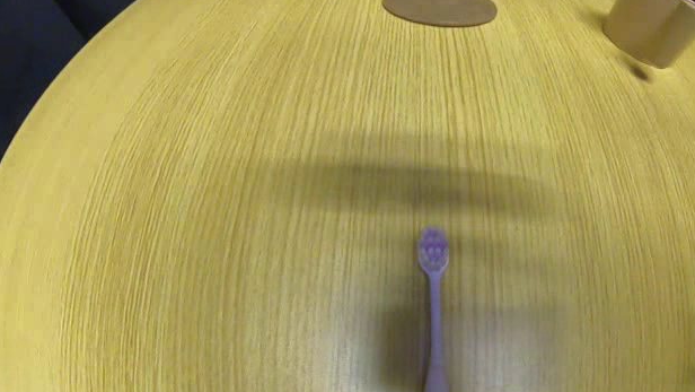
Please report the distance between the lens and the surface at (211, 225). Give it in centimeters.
17.3
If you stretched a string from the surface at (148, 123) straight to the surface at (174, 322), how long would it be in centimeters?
15.2
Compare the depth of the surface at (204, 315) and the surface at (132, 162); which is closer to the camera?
surface at (204, 315)
